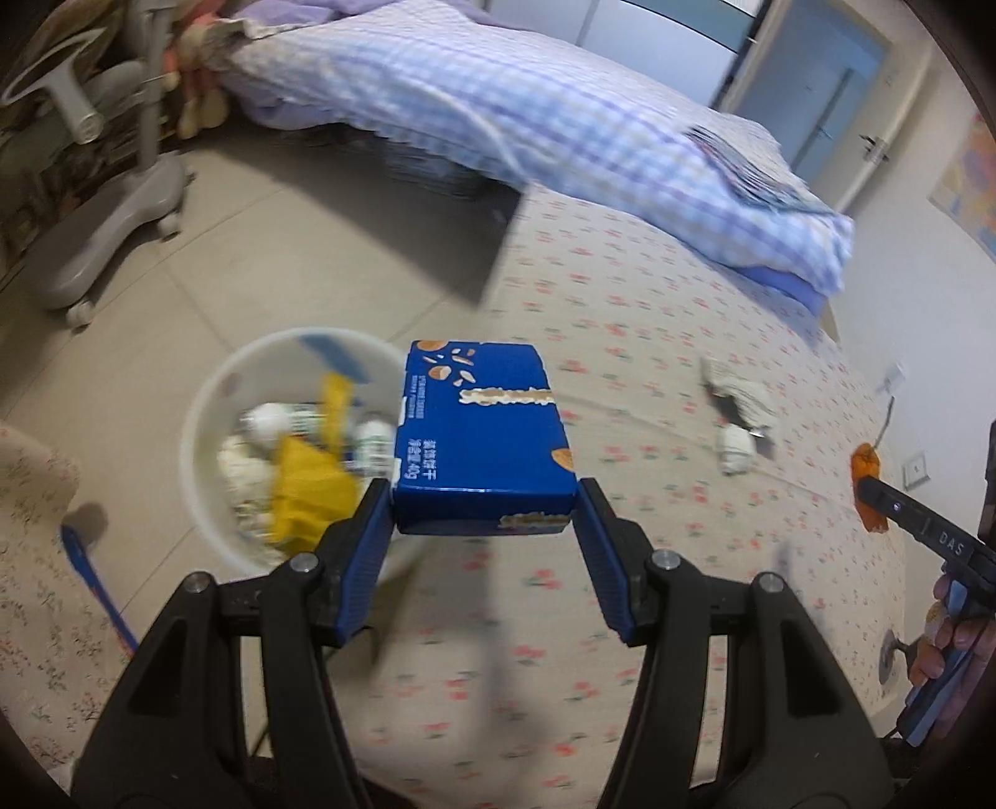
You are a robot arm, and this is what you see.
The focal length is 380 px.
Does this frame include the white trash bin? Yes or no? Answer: yes
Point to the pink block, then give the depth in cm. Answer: no pink block in this image
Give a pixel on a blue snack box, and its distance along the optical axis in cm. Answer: 482,429, 13.3 cm
